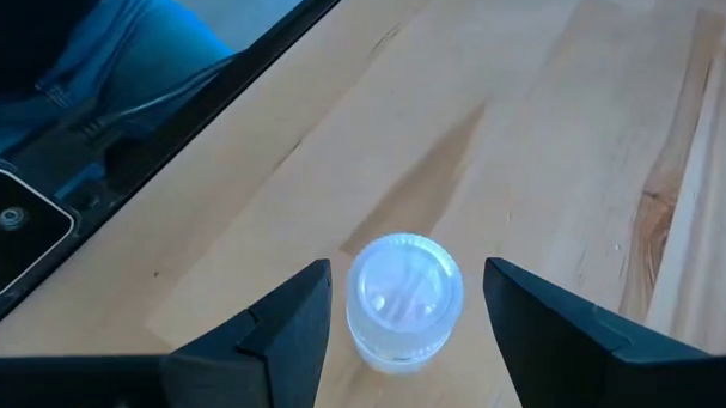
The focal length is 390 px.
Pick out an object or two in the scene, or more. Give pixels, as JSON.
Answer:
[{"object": "clear bottle", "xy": [404, 298]}]

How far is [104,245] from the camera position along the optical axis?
178mm

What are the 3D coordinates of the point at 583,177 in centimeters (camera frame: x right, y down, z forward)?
(10.9, -1.3, 18.6)

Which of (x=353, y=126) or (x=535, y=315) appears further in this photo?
(x=353, y=126)

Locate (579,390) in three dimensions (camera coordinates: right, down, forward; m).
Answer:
(0.037, 0.032, 0.064)

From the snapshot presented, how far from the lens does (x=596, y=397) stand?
0.06 m

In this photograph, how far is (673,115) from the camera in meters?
0.20

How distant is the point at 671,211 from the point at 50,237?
0.898ft

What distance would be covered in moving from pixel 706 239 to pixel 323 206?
6.88 inches

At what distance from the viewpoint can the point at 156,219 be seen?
18.4cm

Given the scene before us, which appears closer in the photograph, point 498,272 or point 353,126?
point 498,272

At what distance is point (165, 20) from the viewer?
57.4 centimetres

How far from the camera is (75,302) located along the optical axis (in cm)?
16.5

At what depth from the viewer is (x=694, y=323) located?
0.15 meters

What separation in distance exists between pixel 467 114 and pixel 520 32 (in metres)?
0.08

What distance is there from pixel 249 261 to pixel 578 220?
0.15 meters

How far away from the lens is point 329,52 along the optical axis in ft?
0.78

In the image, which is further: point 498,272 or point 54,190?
point 54,190
